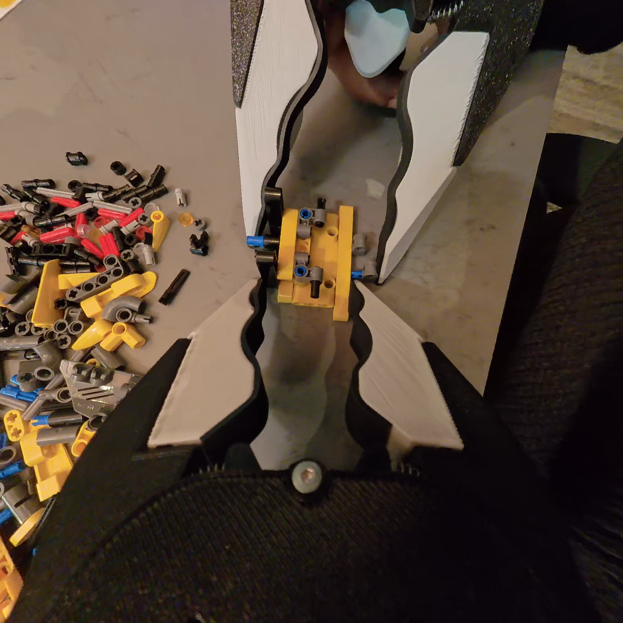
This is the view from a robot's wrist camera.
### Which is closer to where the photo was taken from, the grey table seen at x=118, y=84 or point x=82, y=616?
point x=82, y=616

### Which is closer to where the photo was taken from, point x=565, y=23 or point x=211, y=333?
point x=211, y=333

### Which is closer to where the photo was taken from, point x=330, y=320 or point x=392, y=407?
point x=392, y=407

